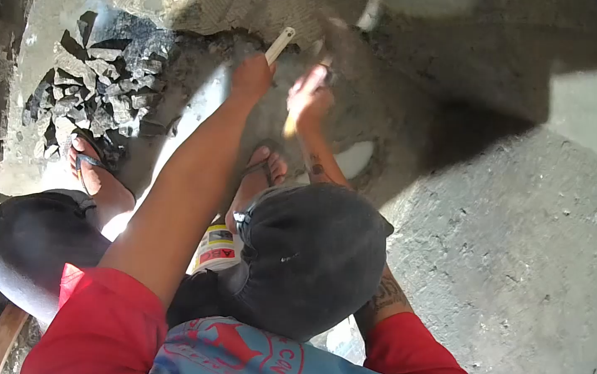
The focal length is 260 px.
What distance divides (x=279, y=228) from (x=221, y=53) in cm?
51.2

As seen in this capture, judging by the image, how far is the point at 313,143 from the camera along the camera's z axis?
44.0cm

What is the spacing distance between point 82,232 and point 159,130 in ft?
1.355

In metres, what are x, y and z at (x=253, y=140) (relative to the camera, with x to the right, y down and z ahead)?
(-0.115, -0.121, 0.647)

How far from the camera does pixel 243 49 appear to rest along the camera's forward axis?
0.567 meters

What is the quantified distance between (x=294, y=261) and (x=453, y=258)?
660 mm

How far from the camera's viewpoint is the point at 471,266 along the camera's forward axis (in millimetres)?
573

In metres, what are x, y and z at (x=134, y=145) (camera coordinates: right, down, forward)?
(-0.406, -0.107, 0.545)

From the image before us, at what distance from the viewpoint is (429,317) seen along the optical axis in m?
0.635

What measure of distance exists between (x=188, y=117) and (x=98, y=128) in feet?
0.791

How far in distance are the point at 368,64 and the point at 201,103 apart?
45.8 centimetres

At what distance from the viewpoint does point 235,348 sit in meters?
0.231

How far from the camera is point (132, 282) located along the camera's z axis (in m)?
0.147

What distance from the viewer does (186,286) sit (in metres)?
0.394

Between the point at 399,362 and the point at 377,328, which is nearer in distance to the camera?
the point at 399,362

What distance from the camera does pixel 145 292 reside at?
5.99 inches

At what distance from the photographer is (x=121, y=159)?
1.737 ft

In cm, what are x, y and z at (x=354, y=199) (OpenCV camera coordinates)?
(4.7, 1.0, 21.0)

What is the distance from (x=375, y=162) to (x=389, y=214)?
0.664 feet
